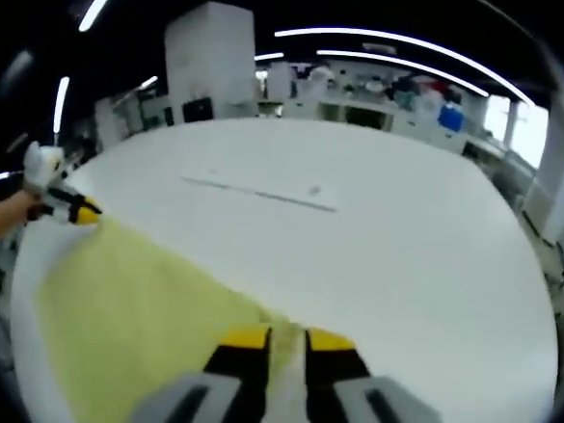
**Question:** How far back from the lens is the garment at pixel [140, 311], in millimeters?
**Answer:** 136

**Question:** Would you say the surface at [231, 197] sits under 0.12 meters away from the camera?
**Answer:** Nope.

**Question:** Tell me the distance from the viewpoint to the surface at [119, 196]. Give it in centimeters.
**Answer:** 35.3

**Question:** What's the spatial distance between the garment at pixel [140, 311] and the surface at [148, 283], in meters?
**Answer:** 0.033

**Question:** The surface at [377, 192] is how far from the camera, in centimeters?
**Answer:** 29.4

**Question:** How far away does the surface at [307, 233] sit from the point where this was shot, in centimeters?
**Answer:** 22.2

